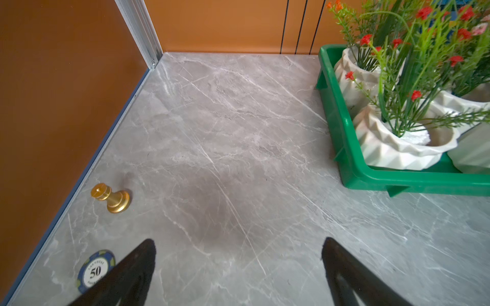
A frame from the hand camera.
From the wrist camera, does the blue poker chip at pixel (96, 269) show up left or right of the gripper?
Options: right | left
left

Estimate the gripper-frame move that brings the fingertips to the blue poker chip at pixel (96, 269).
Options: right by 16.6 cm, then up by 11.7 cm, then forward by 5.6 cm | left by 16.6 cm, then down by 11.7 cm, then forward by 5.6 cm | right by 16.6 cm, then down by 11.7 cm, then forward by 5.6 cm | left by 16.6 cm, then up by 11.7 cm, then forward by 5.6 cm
left by 16.6 cm, then down by 11.7 cm, then forward by 5.6 cm

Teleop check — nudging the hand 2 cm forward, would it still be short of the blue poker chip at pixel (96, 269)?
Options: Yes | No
Yes

